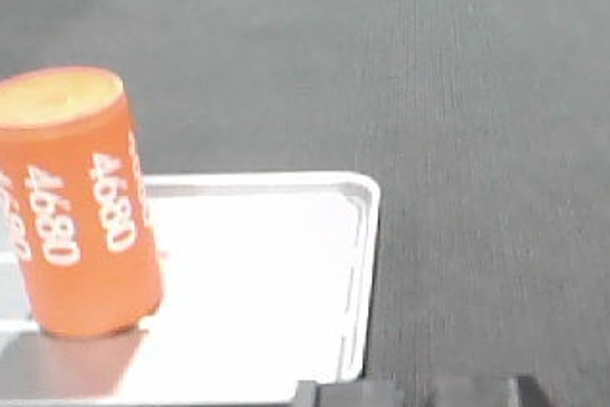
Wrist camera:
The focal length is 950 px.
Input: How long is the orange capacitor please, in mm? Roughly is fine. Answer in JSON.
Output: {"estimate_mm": 93}
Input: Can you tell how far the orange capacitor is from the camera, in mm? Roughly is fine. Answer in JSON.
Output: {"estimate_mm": 303}
